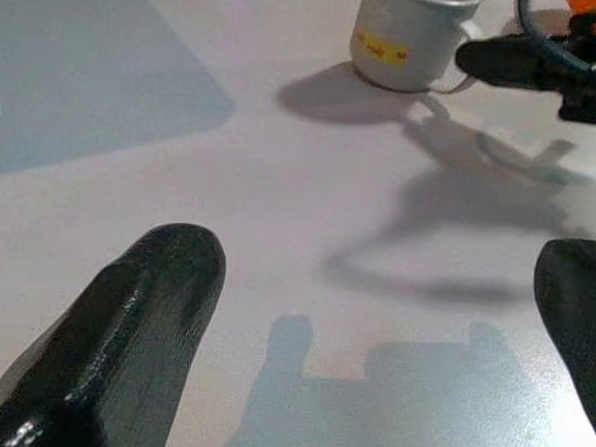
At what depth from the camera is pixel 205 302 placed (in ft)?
0.317

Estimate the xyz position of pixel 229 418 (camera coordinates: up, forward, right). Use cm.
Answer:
(-6.5, 17.7, -2.3)

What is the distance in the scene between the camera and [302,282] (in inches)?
8.63

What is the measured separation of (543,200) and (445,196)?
0.054 metres

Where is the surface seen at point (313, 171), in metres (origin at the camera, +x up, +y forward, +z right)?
(0.028, 0.279, 0.009)

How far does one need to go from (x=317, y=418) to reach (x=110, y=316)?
0.125m

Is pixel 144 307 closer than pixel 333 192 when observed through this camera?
Yes

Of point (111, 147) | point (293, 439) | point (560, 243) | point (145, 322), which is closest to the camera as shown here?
point (145, 322)

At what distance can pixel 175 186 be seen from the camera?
0.876 feet

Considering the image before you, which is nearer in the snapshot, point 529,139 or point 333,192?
point 333,192

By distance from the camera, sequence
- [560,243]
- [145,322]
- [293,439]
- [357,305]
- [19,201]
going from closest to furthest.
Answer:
[145,322]
[560,243]
[293,439]
[357,305]
[19,201]

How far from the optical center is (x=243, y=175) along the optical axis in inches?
10.85

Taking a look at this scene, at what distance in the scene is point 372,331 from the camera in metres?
0.201

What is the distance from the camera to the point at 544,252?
0.098 metres

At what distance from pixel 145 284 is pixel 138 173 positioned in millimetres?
214

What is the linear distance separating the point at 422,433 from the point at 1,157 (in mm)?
255

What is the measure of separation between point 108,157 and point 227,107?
0.271 feet

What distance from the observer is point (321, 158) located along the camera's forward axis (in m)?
0.289

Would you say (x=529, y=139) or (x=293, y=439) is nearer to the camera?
(x=293, y=439)

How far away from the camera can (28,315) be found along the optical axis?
20.5 centimetres

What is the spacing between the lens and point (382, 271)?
0.224 meters

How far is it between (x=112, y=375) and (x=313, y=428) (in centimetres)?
12.4

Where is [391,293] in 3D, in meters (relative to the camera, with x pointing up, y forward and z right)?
(-0.029, 0.215, 0.039)
